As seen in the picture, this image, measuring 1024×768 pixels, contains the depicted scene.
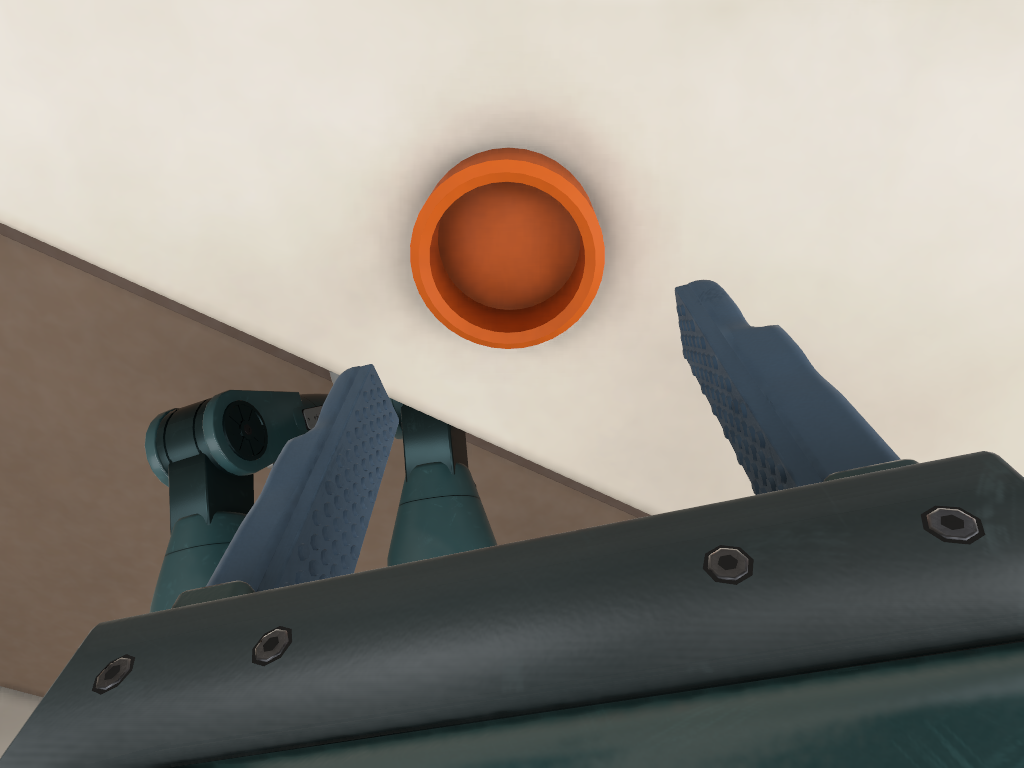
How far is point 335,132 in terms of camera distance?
0.773ft

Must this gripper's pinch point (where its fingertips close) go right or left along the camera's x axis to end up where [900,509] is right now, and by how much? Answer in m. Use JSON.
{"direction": "right", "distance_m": 0.035}

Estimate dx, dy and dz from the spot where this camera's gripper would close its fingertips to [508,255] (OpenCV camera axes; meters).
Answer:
(-0.006, -0.051, 0.106)

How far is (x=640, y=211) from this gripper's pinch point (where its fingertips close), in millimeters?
132

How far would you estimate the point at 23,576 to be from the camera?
1487mm

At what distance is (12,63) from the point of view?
22.3 centimetres

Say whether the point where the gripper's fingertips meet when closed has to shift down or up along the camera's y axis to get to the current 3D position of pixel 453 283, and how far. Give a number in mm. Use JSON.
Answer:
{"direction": "up", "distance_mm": 40}

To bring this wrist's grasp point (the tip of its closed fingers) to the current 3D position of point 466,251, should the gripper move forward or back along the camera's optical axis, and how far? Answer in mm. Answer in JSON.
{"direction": "forward", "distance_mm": 105}

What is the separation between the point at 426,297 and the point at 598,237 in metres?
0.075

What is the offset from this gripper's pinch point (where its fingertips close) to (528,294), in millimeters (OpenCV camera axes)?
(4, -35, 115)

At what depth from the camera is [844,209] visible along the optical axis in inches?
9.87

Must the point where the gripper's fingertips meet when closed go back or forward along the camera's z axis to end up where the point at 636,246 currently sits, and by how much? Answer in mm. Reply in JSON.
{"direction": "forward", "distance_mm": 107}

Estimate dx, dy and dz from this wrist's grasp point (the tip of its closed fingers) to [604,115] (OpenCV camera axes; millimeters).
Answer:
(34, -102, 79)

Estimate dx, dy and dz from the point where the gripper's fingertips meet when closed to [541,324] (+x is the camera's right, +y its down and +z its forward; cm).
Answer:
(0.9, -1.9, 9.7)

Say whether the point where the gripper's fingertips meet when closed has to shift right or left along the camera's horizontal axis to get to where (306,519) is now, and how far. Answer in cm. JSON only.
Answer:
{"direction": "left", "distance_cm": 4.2}

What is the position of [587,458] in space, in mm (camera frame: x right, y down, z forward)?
(43, 42, 324)

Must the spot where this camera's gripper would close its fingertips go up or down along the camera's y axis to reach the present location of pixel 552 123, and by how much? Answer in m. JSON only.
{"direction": "up", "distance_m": 0.100}

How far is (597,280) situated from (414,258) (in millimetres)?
76

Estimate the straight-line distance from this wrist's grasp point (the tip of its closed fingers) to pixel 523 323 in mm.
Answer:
106

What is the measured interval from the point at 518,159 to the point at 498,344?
0.077 metres
